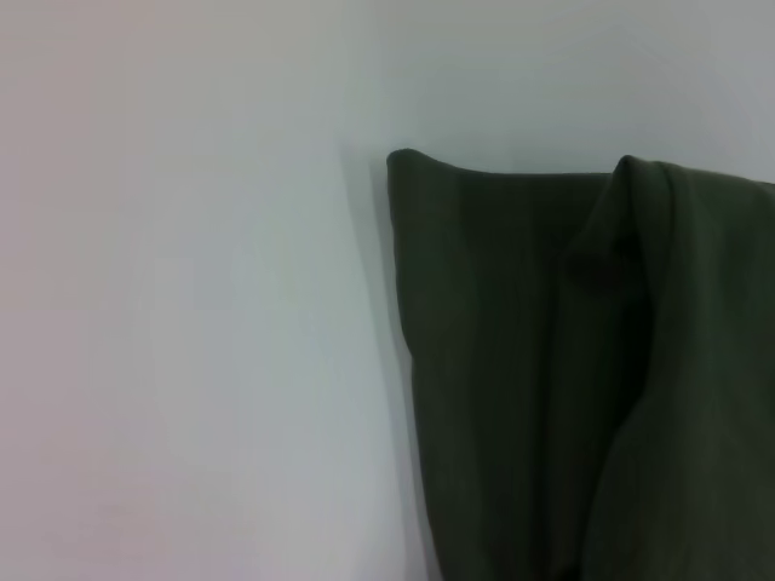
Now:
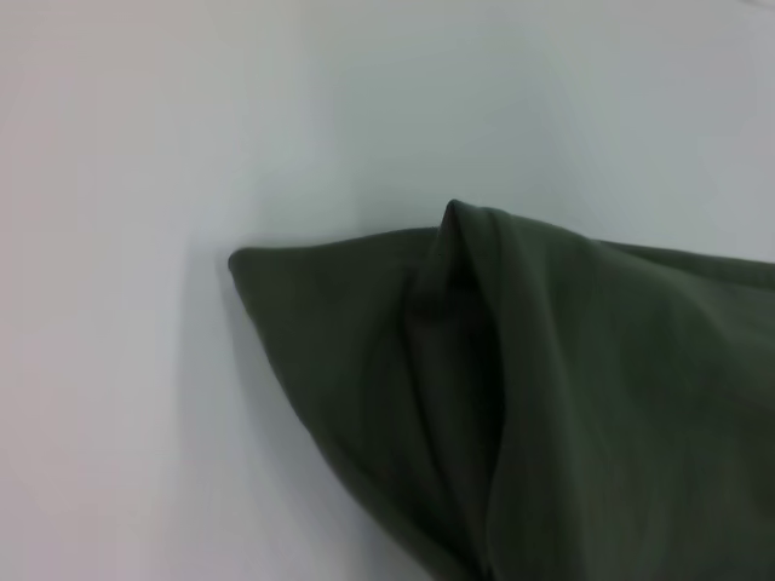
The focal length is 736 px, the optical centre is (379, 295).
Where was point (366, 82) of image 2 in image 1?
out of view
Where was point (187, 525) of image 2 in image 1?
[249, 442]
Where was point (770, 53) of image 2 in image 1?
out of view
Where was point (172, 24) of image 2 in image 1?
out of view
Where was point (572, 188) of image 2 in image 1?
[665, 103]
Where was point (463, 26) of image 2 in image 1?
out of view
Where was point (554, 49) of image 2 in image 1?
out of view
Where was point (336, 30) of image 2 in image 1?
out of view
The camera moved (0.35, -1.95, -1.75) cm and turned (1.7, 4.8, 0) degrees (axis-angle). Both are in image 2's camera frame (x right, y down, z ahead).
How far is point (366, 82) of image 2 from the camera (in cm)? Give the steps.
In image 1: out of view, so can't triangulate
Depth ≈ 28.7 cm
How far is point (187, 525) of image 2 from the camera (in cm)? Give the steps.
In image 1: (249, 442)
Lens distortion: small
Without the rotation = (249, 442) rotated by (-1.7, -4.8, 0) degrees = (183, 468)
Disparity in y = 468 - 525 = -57 px
Pixels from centre = 468 - 295 = 173 px
Depth = (focal length · move down - pixels from centre · move ahead) / disparity = (736 · (-1.95) - 173 · (-1.75)) / (-57) = (-1435.2 - (-302.75)) / (-57) = -1132.45 / (-57) = 19.9 cm
